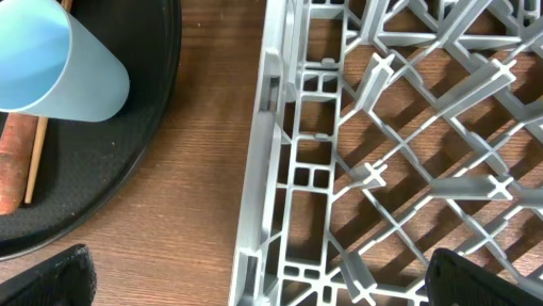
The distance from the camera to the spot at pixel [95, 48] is two hundred twenty-five millimetres.
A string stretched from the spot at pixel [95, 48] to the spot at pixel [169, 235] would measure one hundred forty-seven millimetres.
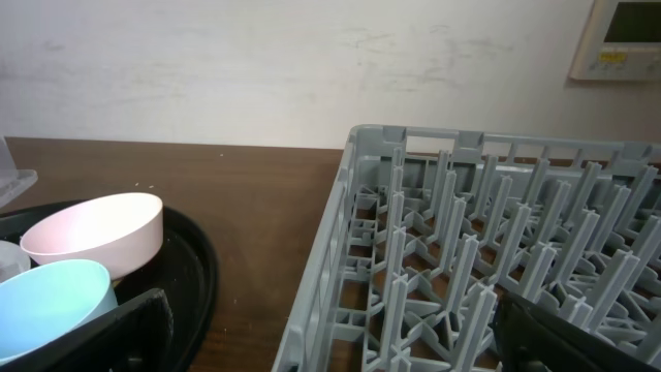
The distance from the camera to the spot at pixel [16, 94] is six hundred forty-three millimetres.
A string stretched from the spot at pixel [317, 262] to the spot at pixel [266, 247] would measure one hundred eighty-six millimetres.
